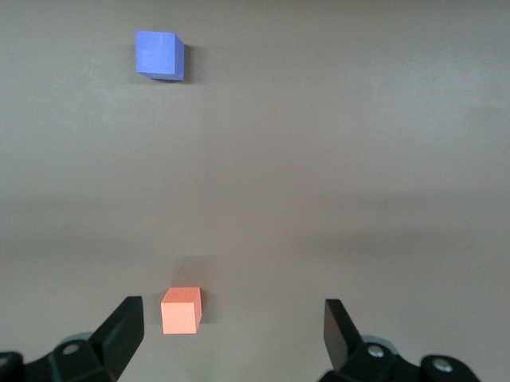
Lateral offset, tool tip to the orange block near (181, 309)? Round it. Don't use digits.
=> Left twelve centimetres.
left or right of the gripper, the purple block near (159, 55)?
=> Left.
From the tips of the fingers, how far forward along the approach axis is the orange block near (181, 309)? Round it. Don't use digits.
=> Thirty-seven centimetres.
